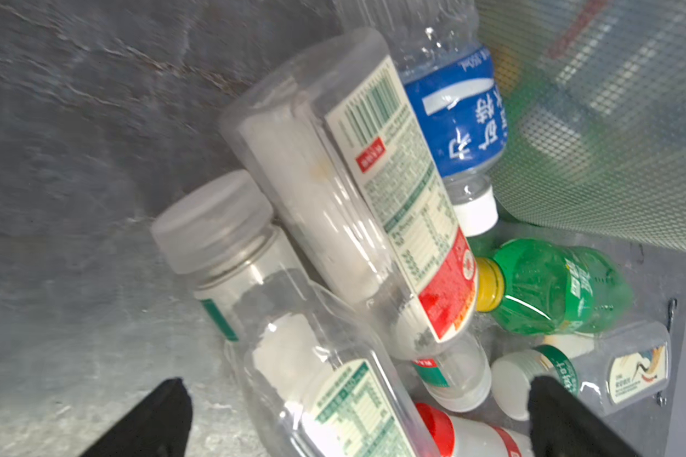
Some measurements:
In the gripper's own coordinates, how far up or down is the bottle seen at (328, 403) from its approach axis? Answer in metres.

down 0.035 meters

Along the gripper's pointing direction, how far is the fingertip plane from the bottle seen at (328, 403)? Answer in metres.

roughly 0.024 meters

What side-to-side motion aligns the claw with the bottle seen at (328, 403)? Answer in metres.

left 0.008 meters

